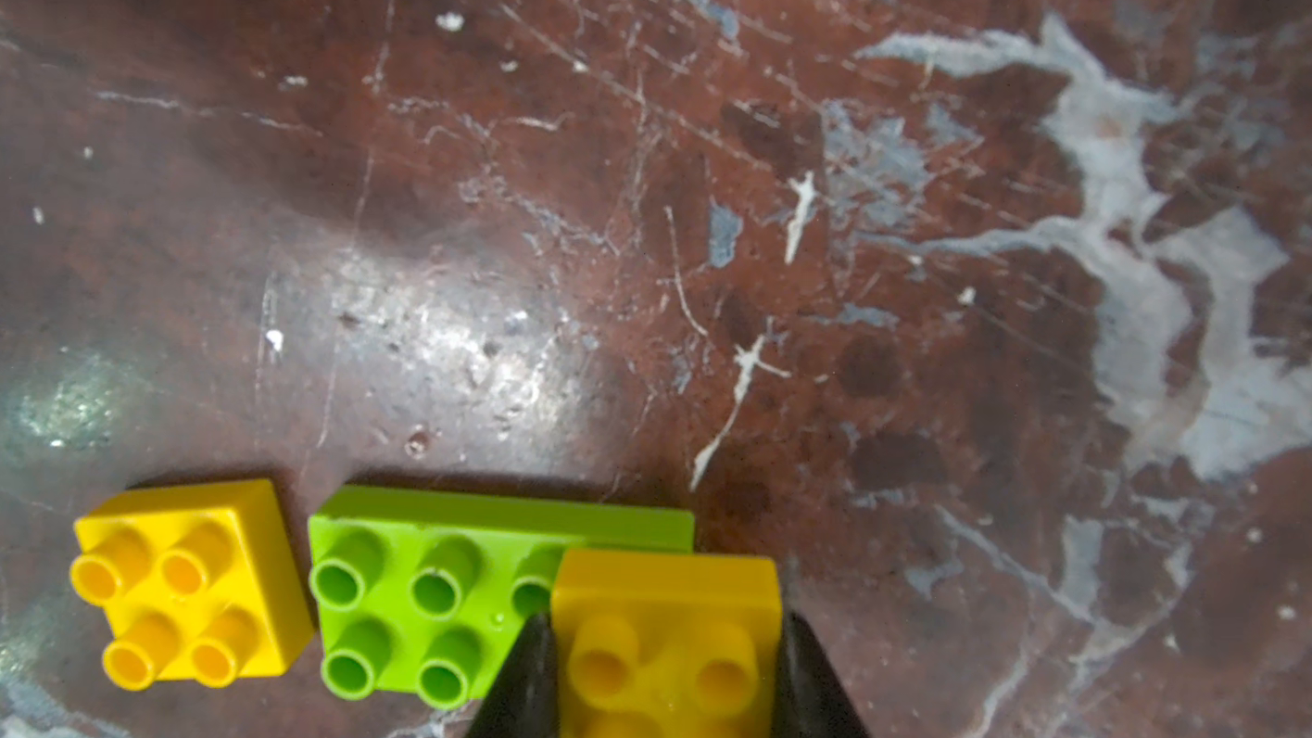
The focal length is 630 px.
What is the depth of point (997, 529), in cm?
10.2
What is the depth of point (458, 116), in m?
0.10
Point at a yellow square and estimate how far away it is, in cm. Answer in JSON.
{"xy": [189, 570], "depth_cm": 10.4}
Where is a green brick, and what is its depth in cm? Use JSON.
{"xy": [435, 566], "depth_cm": 9.8}
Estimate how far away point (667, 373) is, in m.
0.10
